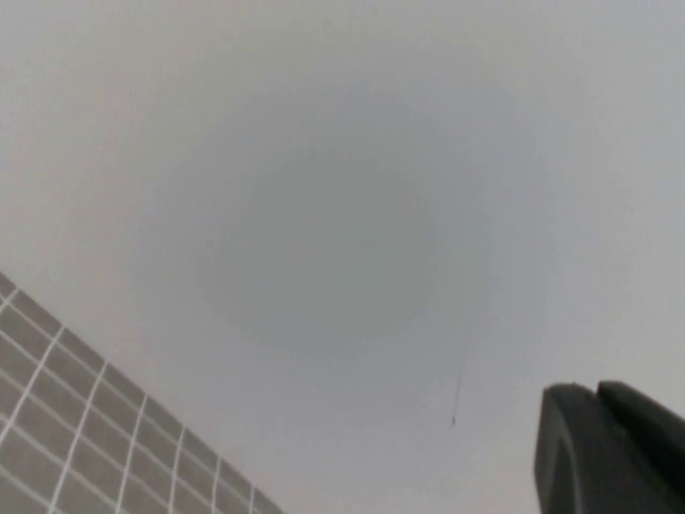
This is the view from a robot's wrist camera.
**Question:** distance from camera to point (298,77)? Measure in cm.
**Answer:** about 50.2 cm

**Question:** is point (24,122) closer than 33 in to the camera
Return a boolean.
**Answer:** true

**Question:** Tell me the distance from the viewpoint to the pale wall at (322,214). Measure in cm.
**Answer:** about 54.8 cm

